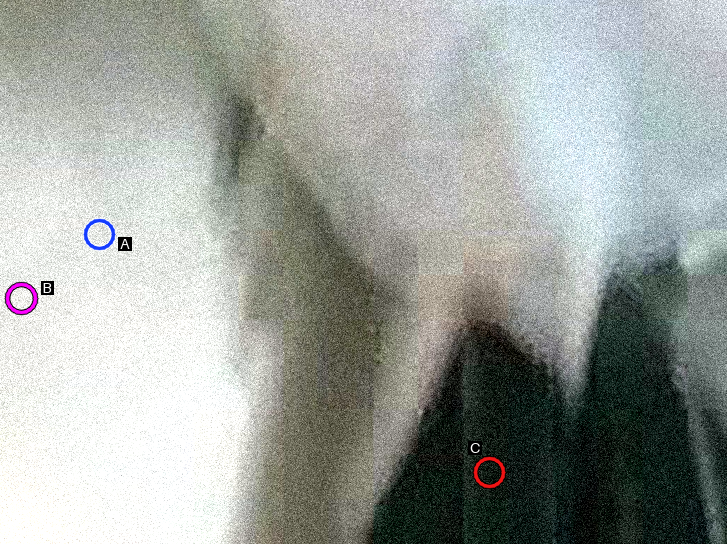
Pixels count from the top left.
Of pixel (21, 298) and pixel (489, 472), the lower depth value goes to pixel (489, 472).
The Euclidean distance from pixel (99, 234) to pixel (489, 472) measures 22 inches.
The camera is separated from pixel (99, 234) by 25 inches.
